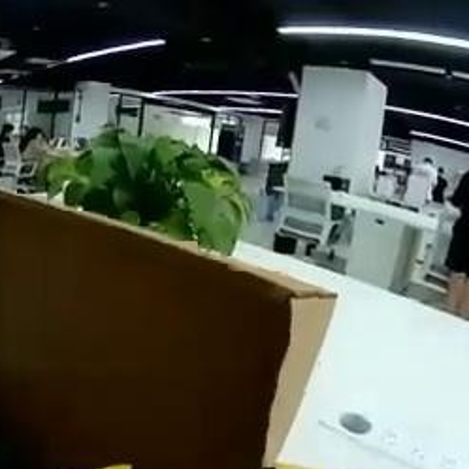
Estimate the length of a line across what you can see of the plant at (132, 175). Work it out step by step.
Real size ≈ 34.7 cm
Edges: (62, 152), (249, 213)
Apparent size = √((249 − 62)² + (213 − 152)²) = 197 px
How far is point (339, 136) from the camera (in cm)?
491.2
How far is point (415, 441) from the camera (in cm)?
40.0
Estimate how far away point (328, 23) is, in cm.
334.2
